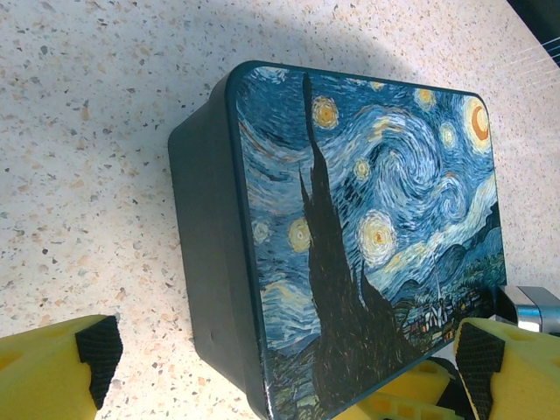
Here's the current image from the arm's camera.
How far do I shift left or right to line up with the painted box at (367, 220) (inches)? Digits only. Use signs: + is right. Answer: 1.3
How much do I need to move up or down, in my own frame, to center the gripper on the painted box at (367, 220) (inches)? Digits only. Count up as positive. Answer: 0.2
